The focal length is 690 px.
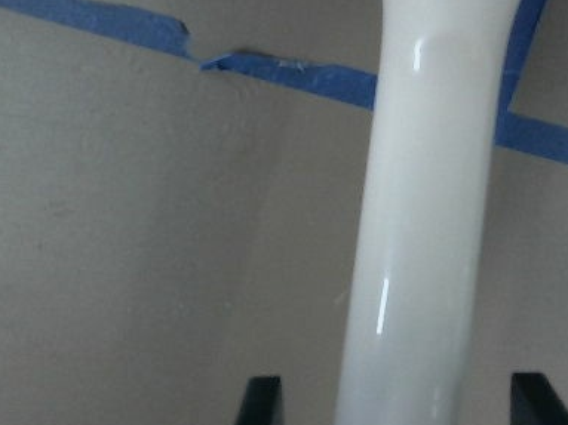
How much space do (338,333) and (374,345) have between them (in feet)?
0.256

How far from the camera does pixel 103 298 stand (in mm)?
217

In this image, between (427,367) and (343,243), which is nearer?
(427,367)

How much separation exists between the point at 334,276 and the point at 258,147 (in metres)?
0.045

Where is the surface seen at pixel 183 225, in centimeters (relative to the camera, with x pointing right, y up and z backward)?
(-2.9, -0.4, -20.5)

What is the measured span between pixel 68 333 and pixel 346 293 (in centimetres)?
8.8

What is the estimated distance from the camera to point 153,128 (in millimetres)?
194

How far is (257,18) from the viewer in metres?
0.178

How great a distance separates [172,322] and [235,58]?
8.5 cm

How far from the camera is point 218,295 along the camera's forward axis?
0.697 feet

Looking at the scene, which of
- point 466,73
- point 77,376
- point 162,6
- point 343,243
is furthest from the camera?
point 77,376

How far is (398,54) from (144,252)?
11.2cm

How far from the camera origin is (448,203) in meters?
0.127

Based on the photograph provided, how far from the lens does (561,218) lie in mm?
189

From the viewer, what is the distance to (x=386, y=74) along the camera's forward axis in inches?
5.05

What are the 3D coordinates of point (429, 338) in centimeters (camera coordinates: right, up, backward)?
(2.8, -2.4, -13.3)

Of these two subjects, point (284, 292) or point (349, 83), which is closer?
point (349, 83)

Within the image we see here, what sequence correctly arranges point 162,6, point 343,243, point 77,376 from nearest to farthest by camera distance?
1. point 162,6
2. point 343,243
3. point 77,376

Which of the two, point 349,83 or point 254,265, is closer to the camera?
point 349,83

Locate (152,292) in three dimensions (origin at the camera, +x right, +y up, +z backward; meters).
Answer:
(-0.040, -0.024, -0.215)

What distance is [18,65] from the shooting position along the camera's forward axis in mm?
191

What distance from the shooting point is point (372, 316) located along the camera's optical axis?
135 mm

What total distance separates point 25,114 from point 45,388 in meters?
0.092
